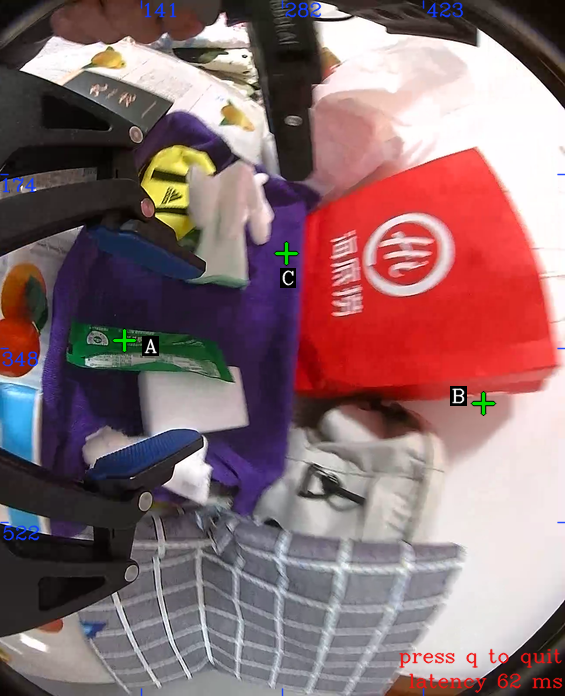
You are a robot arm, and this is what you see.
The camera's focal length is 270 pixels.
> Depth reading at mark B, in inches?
8.8
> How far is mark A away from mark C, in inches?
7.8
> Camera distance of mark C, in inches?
11.4
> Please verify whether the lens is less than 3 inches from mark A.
No
